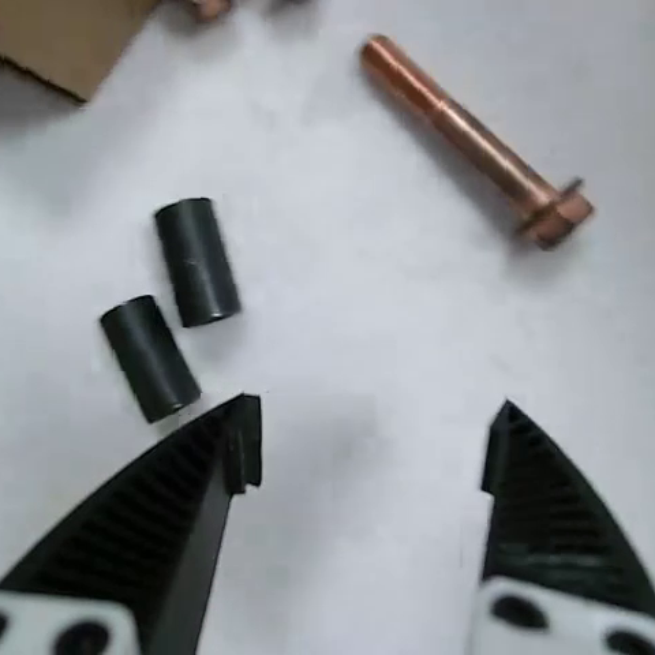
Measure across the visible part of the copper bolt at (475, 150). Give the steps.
Actual size ≈ 6.5 cm
Edge pixels: (365, 70), (578, 226)
Apparent size = sqrt((578 - 365)^2 + (226 - 70)^2) = 264 px
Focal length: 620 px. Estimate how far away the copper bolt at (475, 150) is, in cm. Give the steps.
Depth = focal length * actual size / apparent size = 620 * 6.5 / 264 = 15.3 cm
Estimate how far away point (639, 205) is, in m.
0.15
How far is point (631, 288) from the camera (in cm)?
15.1
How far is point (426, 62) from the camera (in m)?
0.16
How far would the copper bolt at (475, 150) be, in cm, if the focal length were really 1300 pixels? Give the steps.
Depth = focal length * actual size / apparent size = 1300 * 6.5 / 264 = 32.0 cm
